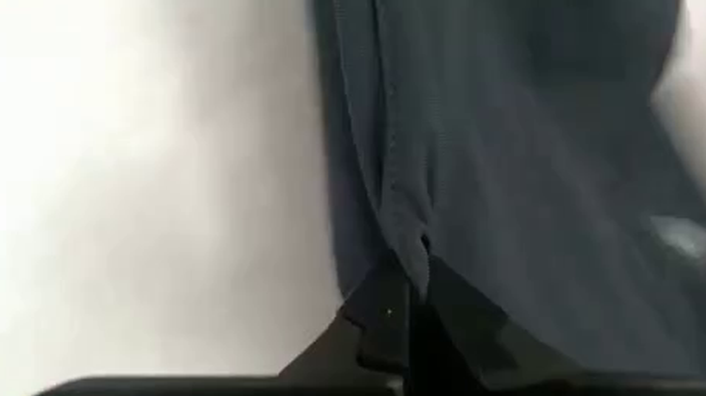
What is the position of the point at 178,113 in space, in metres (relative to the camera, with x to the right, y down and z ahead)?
(-0.085, -0.041, 0.245)

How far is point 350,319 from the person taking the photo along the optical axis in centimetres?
7.3

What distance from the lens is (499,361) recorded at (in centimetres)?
6.2

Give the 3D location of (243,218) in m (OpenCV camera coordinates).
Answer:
(-0.053, 0.010, 0.243)

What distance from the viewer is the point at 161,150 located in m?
0.240

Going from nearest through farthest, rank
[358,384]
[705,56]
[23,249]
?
[358,384] → [23,249] → [705,56]

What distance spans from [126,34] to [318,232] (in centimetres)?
13.6

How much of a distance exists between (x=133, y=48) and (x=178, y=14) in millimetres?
29

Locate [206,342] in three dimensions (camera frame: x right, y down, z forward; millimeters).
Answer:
(-67, 66, 230)

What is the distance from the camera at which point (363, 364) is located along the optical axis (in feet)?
0.201

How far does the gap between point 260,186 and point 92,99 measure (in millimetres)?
90

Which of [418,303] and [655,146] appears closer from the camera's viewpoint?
[418,303]

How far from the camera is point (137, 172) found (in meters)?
0.236

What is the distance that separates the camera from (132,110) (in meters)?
0.241

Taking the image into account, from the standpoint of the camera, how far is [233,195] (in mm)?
243

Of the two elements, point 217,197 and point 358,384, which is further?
point 217,197

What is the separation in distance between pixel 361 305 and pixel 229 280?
0.558 feet

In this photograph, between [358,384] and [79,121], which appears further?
[79,121]

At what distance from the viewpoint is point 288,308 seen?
0.240m

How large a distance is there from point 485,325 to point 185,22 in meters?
0.235

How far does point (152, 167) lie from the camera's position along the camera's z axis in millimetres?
238

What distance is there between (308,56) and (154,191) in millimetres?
104

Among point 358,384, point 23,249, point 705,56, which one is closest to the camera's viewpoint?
point 358,384
